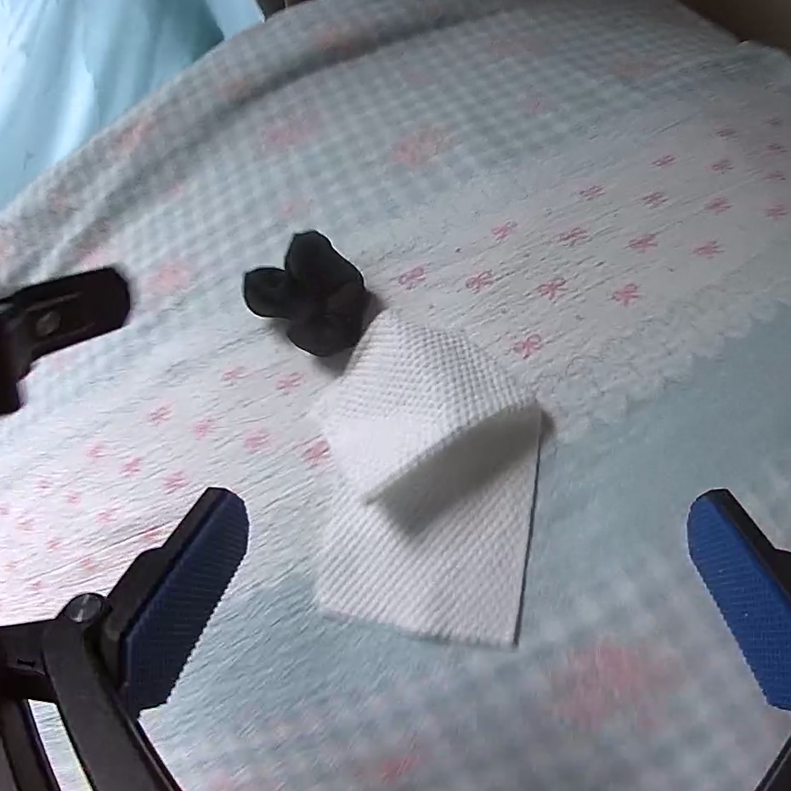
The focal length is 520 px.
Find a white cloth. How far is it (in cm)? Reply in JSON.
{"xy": [432, 435], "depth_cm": 22.3}
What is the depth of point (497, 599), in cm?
21.2
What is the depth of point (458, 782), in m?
0.172
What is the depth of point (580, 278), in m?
0.280
